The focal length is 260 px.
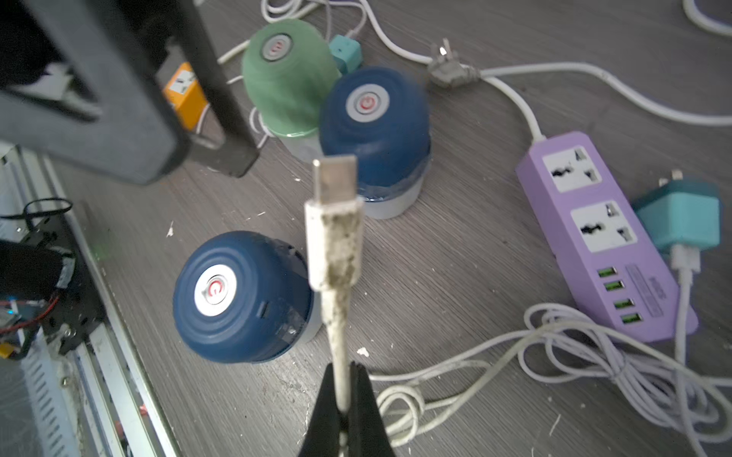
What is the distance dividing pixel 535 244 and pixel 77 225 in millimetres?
585

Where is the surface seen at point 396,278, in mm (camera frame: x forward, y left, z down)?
(250, -43, 44)

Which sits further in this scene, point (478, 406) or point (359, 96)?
point (478, 406)

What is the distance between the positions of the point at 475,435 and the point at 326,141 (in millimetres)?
241

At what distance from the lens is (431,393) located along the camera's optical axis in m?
0.216

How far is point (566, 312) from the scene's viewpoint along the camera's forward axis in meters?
0.197

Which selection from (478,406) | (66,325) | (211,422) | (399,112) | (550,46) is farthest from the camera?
(66,325)

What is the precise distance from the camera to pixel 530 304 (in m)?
0.218

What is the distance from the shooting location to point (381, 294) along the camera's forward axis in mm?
249

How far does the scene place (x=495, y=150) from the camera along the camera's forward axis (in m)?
0.265

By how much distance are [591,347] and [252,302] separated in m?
0.247

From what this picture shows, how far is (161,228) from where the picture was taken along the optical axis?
339 millimetres

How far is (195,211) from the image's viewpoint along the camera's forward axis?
0.333 metres

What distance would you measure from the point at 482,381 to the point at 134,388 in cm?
35.9

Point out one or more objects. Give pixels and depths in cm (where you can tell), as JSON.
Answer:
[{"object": "dirty white charging cable", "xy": [334, 237]}, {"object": "purple power strip", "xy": [602, 237], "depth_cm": 19.3}, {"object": "teal charger", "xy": [679, 216]}]

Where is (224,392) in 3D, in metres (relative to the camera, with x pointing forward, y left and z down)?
(0.257, 0.128, 0.151)

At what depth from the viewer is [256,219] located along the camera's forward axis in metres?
0.308

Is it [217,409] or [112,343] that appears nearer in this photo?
[217,409]
